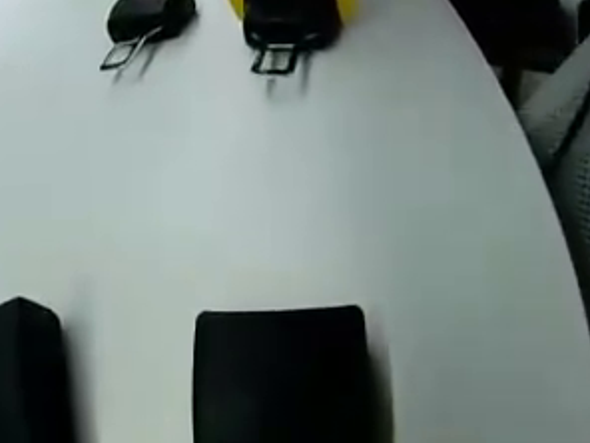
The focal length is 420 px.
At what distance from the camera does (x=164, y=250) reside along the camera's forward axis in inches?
6.38

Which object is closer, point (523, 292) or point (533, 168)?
point (523, 292)

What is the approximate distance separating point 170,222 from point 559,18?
69.7 centimetres

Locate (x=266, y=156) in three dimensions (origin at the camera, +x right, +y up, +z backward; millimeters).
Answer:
(-12, 29, -183)

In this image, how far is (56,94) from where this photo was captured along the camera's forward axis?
0.229 metres

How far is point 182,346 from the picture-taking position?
0.461 feet

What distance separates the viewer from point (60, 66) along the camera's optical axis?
248mm

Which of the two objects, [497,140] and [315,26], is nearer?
[497,140]

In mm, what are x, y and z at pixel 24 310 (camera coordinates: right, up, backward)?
(-95, -28, -125)

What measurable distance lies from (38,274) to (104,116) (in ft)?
0.309

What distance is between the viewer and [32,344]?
12.2 cm

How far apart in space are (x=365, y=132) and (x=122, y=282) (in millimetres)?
123

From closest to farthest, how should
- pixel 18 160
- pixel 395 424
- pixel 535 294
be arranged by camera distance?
pixel 395 424 → pixel 535 294 → pixel 18 160

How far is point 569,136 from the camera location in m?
0.171

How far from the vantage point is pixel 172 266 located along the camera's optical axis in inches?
6.22

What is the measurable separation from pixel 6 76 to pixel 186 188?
0.214m

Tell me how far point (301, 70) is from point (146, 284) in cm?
13.5

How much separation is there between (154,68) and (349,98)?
115 millimetres

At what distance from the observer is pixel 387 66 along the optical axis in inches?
8.43

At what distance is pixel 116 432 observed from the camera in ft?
0.409

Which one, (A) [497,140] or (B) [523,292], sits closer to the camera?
(B) [523,292]

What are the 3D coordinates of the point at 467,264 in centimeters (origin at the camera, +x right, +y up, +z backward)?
(6.6, -1.4, -15.1)

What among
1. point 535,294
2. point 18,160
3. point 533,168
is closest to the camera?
point 535,294
